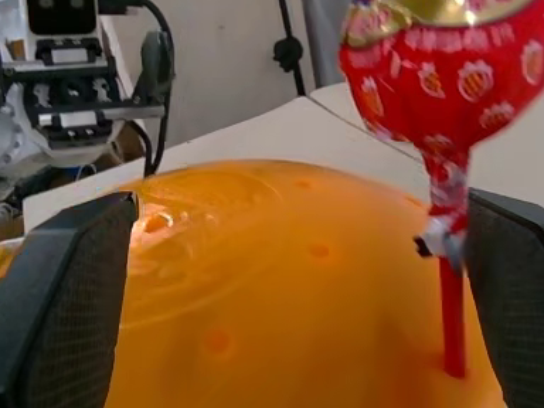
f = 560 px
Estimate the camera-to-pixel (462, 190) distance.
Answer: Roughly 10.0 centimetres.
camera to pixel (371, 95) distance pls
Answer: Roughly 10.5 centimetres.
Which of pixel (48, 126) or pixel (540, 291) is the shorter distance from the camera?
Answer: Pixel (540, 291).
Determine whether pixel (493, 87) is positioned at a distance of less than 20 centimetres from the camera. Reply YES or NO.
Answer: YES.
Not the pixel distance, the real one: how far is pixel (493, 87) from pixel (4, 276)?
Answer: Roughly 8.1 centimetres.
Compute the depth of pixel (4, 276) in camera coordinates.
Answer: Roughly 7.2 centimetres.
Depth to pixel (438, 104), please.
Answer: Roughly 9.7 centimetres.
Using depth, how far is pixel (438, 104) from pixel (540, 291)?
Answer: Roughly 3.7 centimetres.
